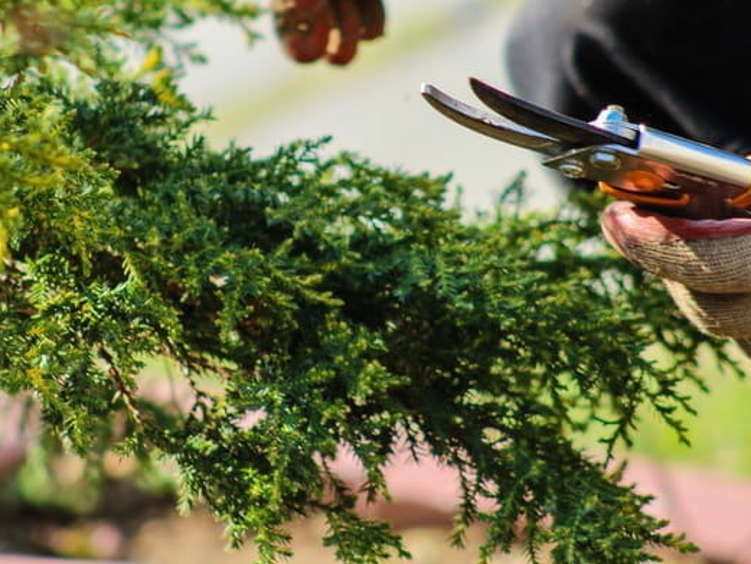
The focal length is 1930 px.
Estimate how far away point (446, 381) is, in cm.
67.6
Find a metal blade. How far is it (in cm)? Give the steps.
Pixel: (545, 119)
Endpoints: (472, 90), (629, 146)
Size in pixels = √((629 − 472)² + (146 − 90)²) = 167 px
True size ≈ 5.4 cm
Distance = focal length × true size ÷ size in pixels = 1930 × 5.4 ÷ 167 = 62.4 cm
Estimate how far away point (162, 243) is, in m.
0.637
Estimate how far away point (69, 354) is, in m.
0.599
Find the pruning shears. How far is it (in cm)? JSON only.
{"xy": [645, 157], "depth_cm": 63.0}
